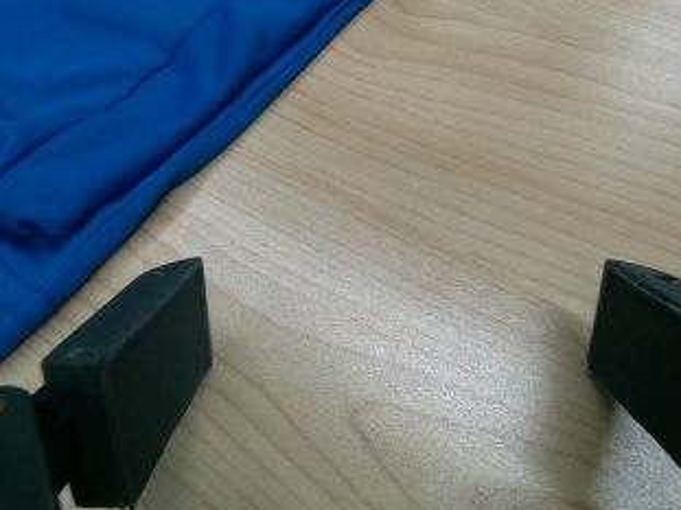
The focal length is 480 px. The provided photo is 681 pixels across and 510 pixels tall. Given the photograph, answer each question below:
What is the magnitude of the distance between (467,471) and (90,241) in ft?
0.327

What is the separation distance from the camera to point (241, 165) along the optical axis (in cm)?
13.0

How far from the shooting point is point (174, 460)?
3.76 inches

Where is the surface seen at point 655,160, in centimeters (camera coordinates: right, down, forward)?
(8.5, -2.6, 12.5)

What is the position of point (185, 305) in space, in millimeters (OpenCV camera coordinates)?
(-26, 8, 80)

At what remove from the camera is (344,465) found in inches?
3.66

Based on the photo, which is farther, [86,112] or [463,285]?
[86,112]

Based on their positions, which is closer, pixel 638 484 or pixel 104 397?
pixel 104 397

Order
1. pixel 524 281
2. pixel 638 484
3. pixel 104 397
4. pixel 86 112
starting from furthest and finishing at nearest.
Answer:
pixel 86 112 → pixel 524 281 → pixel 638 484 → pixel 104 397

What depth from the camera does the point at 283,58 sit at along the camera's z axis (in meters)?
0.148

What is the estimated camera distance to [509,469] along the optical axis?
91mm

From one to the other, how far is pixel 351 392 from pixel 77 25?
0.492 ft

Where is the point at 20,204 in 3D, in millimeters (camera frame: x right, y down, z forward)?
(-76, -12, 115)

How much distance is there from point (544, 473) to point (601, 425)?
0.052 feet

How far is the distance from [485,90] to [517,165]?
29 millimetres

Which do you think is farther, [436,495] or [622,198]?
[622,198]

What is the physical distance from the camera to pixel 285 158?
13.1cm

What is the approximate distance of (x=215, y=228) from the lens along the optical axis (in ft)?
0.397

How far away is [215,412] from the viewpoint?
0.325 feet

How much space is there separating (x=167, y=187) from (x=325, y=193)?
0.041 metres

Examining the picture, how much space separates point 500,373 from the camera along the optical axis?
10.0 cm

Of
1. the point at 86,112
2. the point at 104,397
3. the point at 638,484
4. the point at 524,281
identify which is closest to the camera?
the point at 104,397
